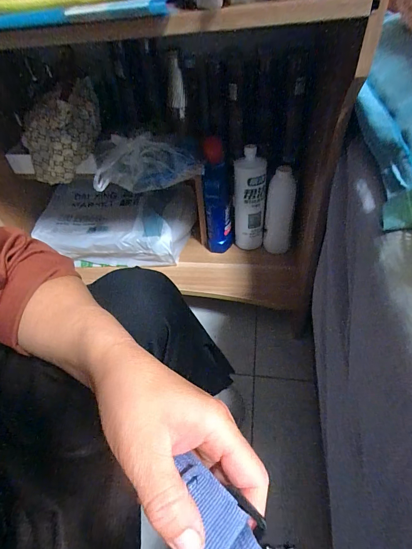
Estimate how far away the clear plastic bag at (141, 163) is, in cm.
65.1
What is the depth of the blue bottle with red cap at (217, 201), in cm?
74.7
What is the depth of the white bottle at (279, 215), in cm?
74.4
